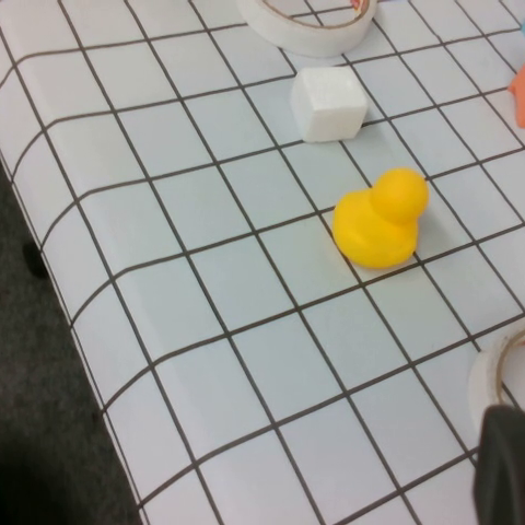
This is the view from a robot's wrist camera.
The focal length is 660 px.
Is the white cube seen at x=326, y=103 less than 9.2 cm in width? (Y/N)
Y
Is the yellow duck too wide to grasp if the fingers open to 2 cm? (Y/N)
Y
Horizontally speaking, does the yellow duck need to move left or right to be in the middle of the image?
Left
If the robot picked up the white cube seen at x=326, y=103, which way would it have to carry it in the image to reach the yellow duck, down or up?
Down
